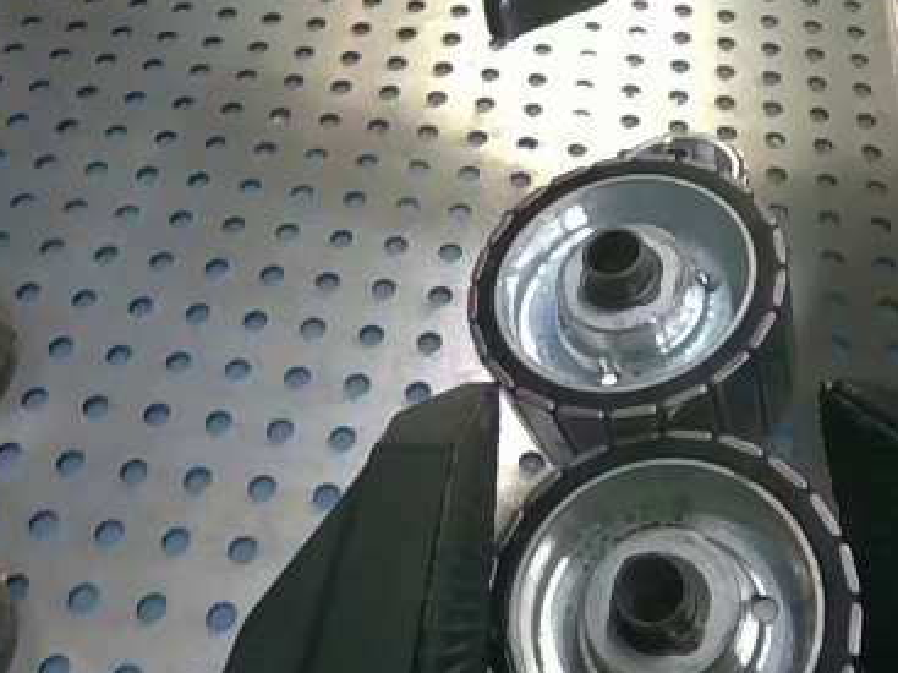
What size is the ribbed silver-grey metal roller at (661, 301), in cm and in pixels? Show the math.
True span ≈ 4.0 cm
Edges: (470, 320), (786, 289)
Apparent span = √((786 − 470)² + (320 − 289)²) = 318 px
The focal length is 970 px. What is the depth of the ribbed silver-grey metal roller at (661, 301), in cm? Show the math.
Distance = focal length × true span / apparent span = 970 × 4.0 / 318 = 12.2 cm
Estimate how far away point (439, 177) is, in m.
0.274
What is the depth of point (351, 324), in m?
0.243
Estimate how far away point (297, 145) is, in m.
0.279
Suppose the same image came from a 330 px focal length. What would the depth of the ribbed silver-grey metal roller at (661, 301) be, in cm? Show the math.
Distance = focal length × true span / apparent span = 330 × 4.0 / 318 = 4.2 cm
